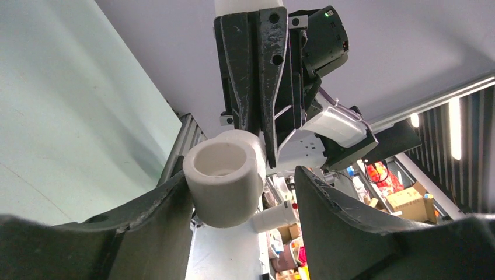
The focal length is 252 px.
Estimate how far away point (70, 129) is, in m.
0.367
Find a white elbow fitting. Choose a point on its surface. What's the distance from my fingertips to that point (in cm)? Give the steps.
Where the fingertips would meet: at (245, 170), depth ≈ 14.9 cm
White elbow fitting: at (224, 186), depth ≈ 10.4 cm
Forward = object depth - fingertip depth = 10.4 - 14.9 = -4.5 cm
Right of the fingertips ≈ -0.8 cm
Down from the fingertips ≈ 0.1 cm
Total distance = √(forward² + right² + down²) = √((-4.5)² + (-0.8)² + 0.1²) = 4.6 cm
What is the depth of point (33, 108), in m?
0.327
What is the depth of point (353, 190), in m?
0.987
